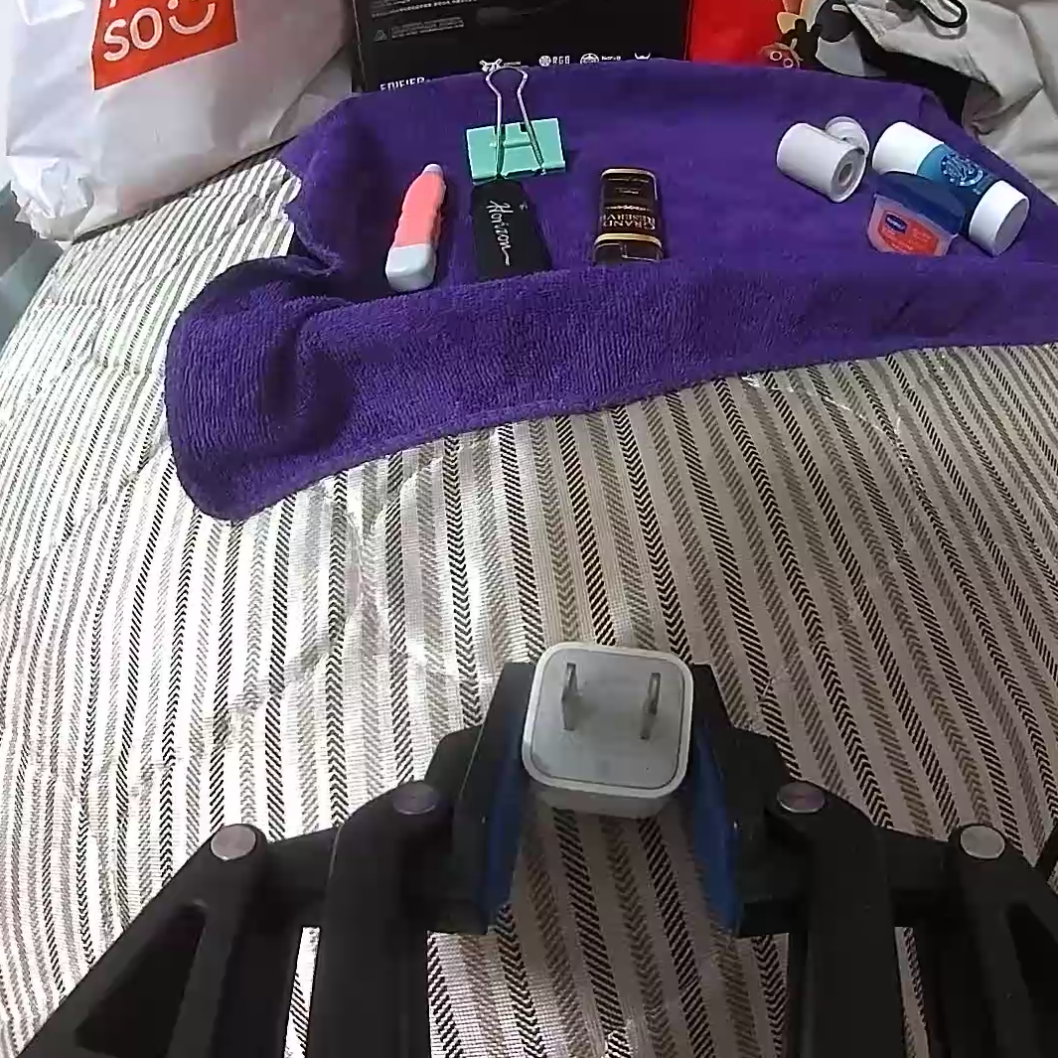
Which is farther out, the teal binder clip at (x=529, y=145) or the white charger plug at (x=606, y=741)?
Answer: the teal binder clip
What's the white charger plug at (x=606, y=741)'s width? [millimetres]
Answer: 28 mm
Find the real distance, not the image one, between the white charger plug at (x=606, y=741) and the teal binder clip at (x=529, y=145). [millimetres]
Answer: 246 mm
